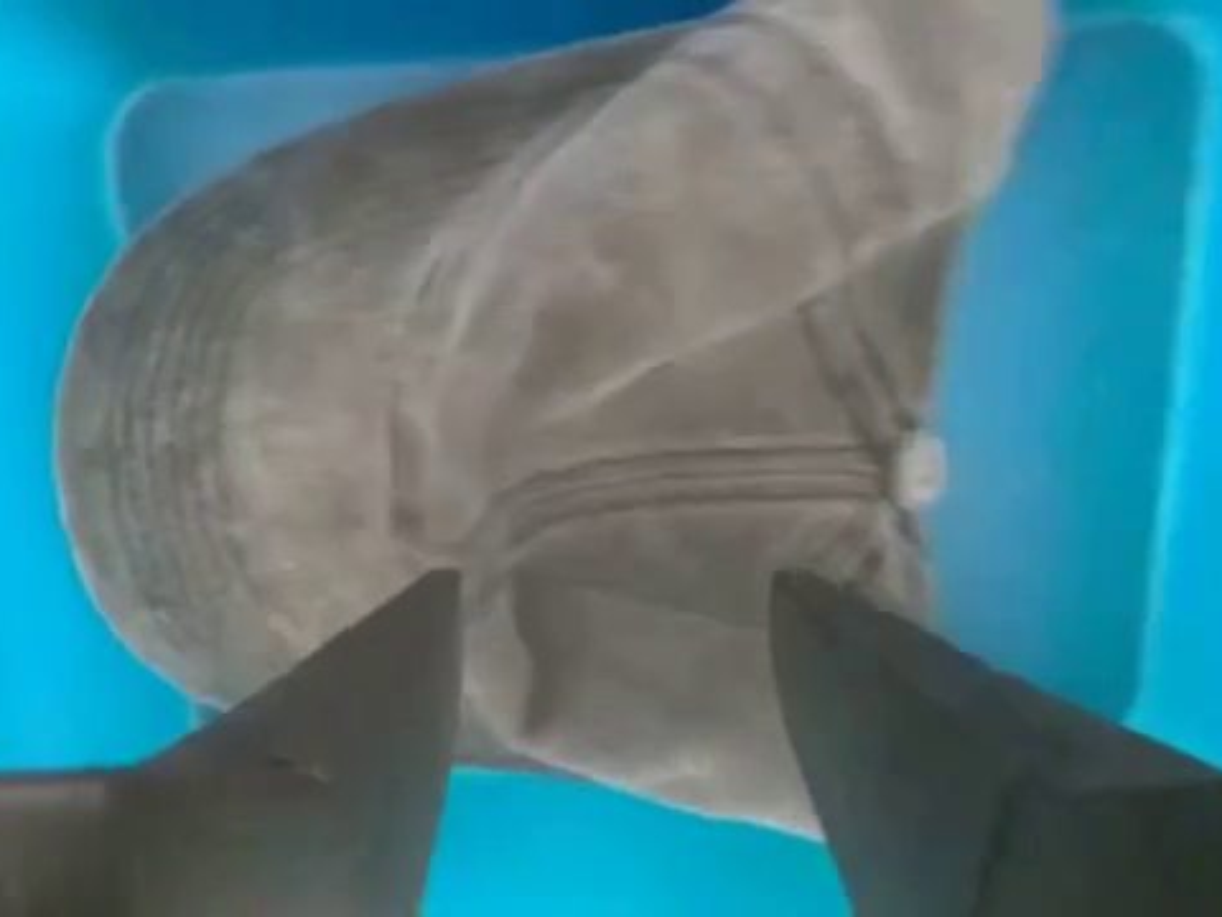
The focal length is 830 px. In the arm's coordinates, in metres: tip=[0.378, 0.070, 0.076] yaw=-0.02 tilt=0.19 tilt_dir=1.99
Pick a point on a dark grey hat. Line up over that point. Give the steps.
Dark grey hat: pixel (579, 436)
Going straight down, the gripper lands at: (626, 572)
Offset right in the picture ≈ -0.007 m
Offset up in the picture ≈ 0.020 m
Picture right, in the arm's axes = (cos(yaw), sin(yaw)) = (cos(-0.02), sin(-0.02)) = (1.000, -0.020)
Picture up, in the arm's axes = (-sin(yaw), cos(yaw)) = (0.020, 1.000)
Move = offset right · picture right + offset up · picture up = -0.007 · (1.000, -0.020) + 0.020 · (0.020, 1.000) = (-0.007, 0.020) m
Goal = tip + move = (0.378, 0.070) + (-0.007, 0.020) = (0.371, 0.090) m
Distance to move = √((-0.007)² + 0.020²) = 0.021 m
Already lined up (within 0.02 m)? 0.021 ≥ 0.02, so no
